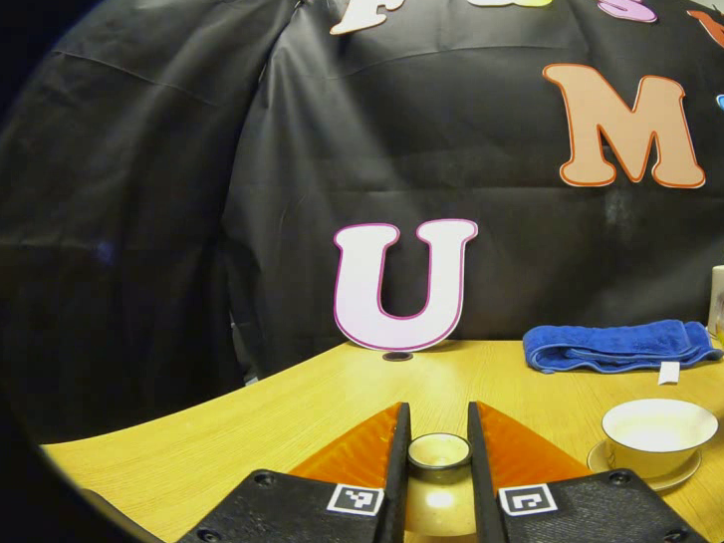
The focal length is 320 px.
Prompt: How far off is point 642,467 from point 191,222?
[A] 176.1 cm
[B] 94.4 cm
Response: [B]

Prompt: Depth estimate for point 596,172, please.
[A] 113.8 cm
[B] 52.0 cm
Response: [B]

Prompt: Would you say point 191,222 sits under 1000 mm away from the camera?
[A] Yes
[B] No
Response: [A]

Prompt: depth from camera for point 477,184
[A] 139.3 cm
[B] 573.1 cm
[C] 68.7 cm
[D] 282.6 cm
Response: [C]

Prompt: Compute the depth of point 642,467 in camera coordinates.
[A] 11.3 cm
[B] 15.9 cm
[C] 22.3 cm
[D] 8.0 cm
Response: [A]

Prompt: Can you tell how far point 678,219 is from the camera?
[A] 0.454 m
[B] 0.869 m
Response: [A]

